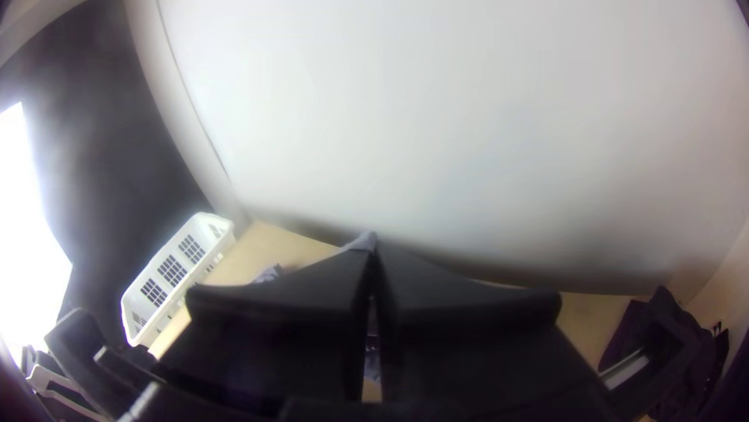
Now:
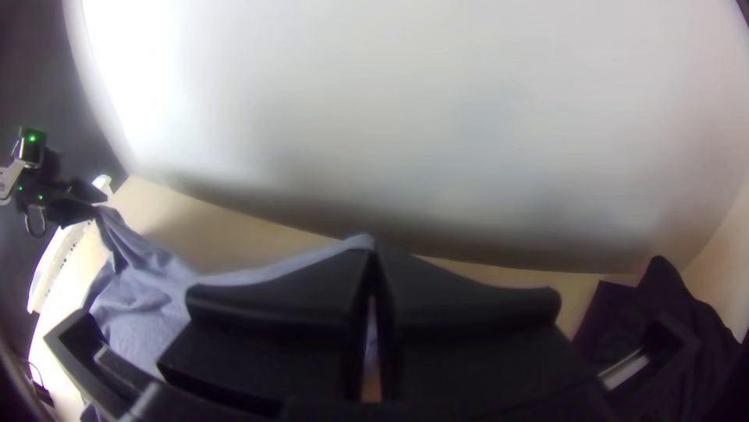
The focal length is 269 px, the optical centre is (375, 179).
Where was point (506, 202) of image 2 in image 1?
[581, 252]
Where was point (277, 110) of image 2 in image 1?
[443, 194]
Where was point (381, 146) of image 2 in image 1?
[514, 222]
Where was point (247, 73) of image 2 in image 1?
[422, 167]
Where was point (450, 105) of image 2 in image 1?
[560, 202]
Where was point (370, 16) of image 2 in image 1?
[526, 151]
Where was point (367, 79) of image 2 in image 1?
[516, 185]
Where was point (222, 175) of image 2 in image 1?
[365, 228]
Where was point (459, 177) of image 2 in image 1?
[556, 239]
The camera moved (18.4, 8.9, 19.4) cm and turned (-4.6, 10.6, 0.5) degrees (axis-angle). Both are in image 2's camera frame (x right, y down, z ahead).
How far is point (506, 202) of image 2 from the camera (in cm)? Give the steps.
Same point in image 1: (581, 252)
Lens distortion: too large to triangulate
Depth by eye ≈ 34.7 cm
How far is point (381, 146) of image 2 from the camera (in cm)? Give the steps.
Same point in image 1: (514, 222)
Lens distortion: too large to triangulate
Depth by eye ≈ 35.6 cm
